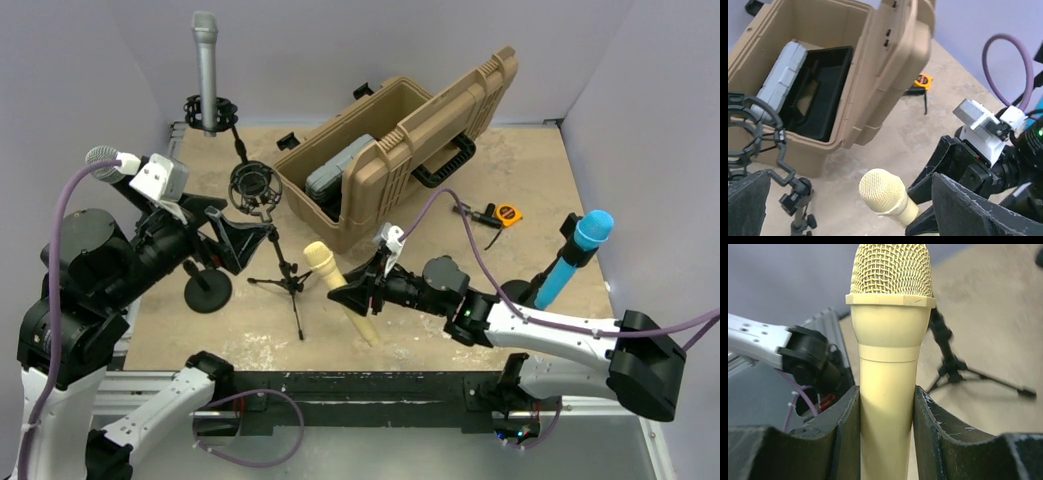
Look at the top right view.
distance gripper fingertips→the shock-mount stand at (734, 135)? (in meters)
It measures 0.417 m.

